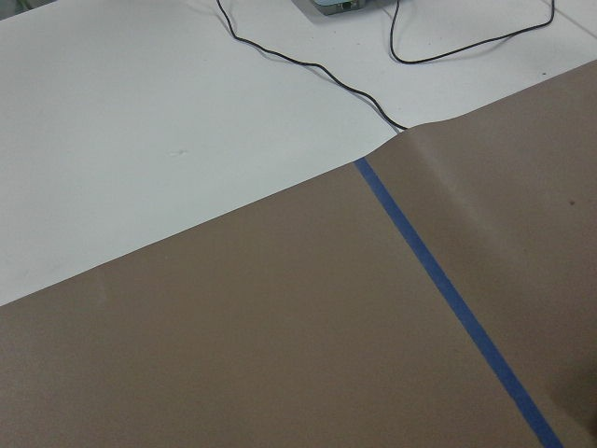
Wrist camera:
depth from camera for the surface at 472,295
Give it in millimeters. 299 millimeters.
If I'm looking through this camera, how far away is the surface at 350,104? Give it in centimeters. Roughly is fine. The depth is 56 centimeters.
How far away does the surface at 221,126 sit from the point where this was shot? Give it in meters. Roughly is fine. It's about 0.57 meters away.
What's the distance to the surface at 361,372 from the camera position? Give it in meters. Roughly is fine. 0.28 meters.
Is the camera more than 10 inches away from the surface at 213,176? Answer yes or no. Yes
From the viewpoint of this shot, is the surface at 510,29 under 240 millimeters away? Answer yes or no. No
